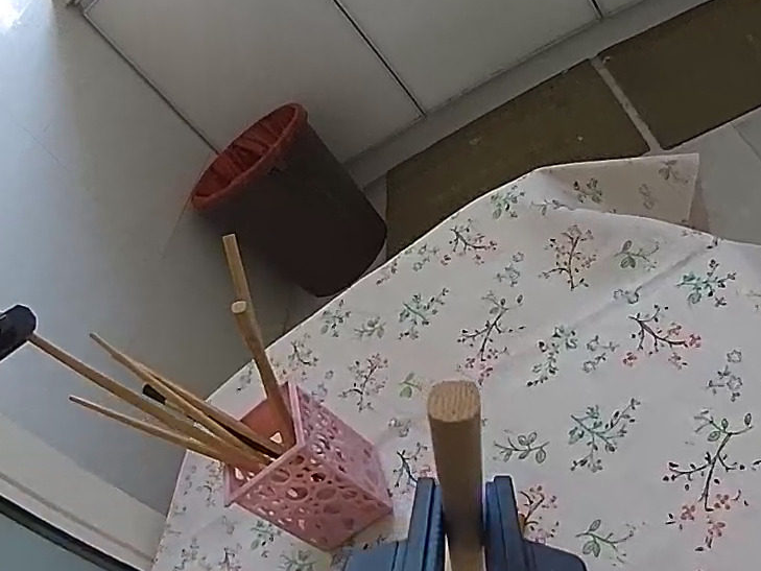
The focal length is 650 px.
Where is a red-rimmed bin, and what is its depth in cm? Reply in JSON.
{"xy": [276, 187], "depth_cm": 101.5}
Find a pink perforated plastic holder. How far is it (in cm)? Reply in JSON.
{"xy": [322, 489], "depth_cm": 42.5}
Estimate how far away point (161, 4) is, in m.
0.989
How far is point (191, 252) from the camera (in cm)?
106.2
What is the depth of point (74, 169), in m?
0.861
